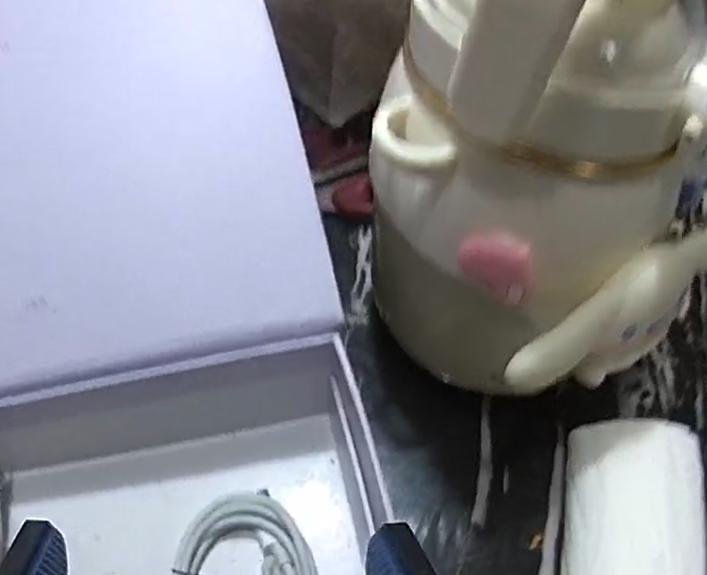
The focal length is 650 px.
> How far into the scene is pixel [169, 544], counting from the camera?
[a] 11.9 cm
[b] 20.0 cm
[b] 20.0 cm
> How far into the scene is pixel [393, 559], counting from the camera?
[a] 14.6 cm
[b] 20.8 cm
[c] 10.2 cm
[c] 10.2 cm
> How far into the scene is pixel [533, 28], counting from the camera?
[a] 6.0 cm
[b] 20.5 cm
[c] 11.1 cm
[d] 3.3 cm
[c] 11.1 cm
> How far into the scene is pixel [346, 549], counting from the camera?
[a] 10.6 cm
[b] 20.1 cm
[b] 20.1 cm
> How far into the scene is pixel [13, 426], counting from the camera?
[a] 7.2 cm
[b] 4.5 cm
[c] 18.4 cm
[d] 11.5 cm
[c] 18.4 cm
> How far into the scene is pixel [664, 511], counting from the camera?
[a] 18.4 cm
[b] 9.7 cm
[a] 18.4 cm
